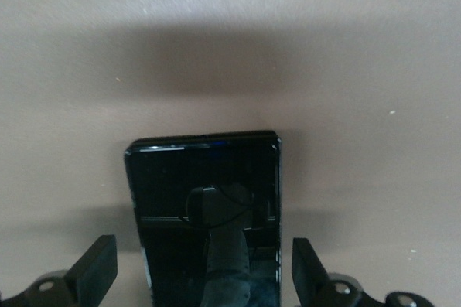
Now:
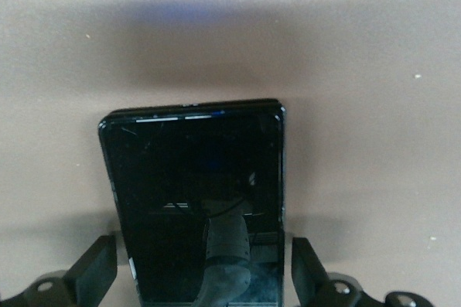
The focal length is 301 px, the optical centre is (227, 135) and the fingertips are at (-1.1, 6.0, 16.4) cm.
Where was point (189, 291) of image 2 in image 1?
[196, 299]
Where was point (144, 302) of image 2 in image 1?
out of view
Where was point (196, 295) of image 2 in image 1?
out of view
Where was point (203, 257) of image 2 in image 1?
[204, 271]
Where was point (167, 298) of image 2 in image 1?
[177, 304]
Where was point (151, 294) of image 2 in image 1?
[163, 298]
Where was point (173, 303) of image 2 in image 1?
out of view
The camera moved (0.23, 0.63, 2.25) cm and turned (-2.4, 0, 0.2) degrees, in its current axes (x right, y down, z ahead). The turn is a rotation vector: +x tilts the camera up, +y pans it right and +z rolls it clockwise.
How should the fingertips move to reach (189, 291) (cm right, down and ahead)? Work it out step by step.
Same point in image 1: (196, 299)
Lens distortion: small, but there's too little parallax to triangulate reliably
Depth by eye ≈ 14.4 cm
Right of the camera = (x − centre x) × depth ÷ focal length = (189 − 227) × 14.4 ÷ 301 = -1.8 cm
Down from the camera = (y − centre y) × depth ÷ focal length = (291 − 135) × 14.4 ÷ 301 = 7.5 cm
From the fingertips = (right, down, depth) − fingertips = (-1.8, 7.5, 14.4) − (-1.1, 6.0, 16.4) = (-0.7, 1.5, -2.0) cm
Between the fingers? maybe
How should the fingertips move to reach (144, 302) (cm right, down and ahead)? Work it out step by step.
Same point in image 1: out of view, so can't triangulate
Depth by eye ≈ 14.7 cm
Right of the camera ≈ -4.1 cm
Down from the camera ≈ 8.3 cm
From the fingertips = (right, down, depth) − fingertips = (-4.1, 8.3, 14.7) − (-1.1, 6.0, 16.4) = (-3.0, 2.3, -1.7) cm
Between the fingers? no
